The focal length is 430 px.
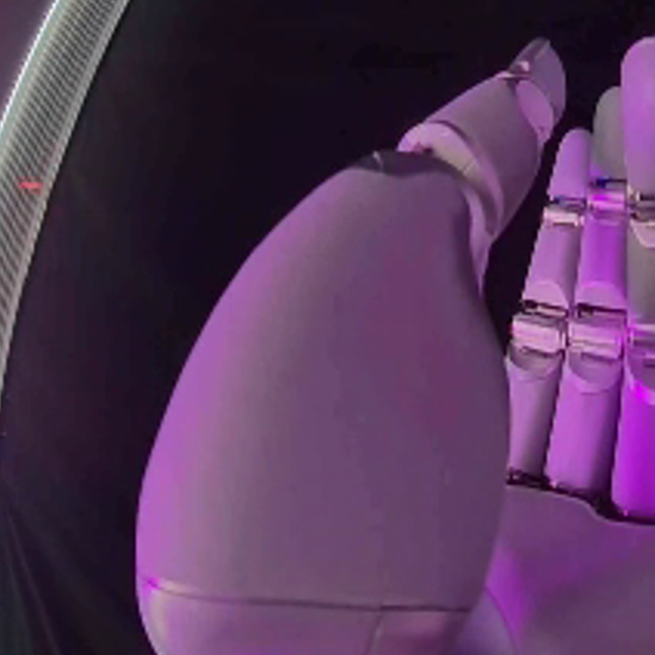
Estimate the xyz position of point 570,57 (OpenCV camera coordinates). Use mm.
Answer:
(371, -344, 525)

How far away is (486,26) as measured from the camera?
23.76 inches

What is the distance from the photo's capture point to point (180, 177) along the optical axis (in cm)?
91.4

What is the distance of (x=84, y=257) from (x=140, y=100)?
366mm

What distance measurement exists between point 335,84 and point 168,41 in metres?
0.656

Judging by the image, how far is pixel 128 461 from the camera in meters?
0.887

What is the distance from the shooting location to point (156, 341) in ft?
2.874

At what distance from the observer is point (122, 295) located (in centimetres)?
95.5

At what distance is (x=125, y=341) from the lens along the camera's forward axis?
0.927m

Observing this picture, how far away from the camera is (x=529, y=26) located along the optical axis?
56.4 centimetres

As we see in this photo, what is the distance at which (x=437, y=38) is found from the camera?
0.647m

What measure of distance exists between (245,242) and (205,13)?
62.5 centimetres

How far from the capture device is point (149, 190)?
0.968 metres

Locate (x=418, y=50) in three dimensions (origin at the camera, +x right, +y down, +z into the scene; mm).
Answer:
(145, -389, 660)

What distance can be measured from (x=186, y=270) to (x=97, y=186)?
1.571 ft

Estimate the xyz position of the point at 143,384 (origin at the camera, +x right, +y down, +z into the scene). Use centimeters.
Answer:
(-39.2, 10.4, 88.1)

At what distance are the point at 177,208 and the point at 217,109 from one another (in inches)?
7.64

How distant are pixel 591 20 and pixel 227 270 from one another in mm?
741
